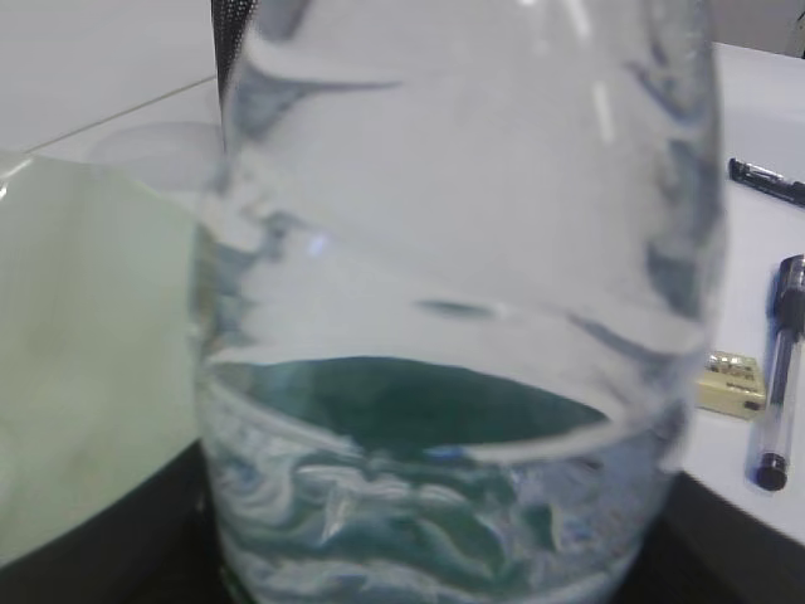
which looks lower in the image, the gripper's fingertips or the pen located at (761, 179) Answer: The gripper's fingertips are lower in the image.
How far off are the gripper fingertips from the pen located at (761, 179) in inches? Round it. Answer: My estimate: 14 inches.
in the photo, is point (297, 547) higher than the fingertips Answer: No.
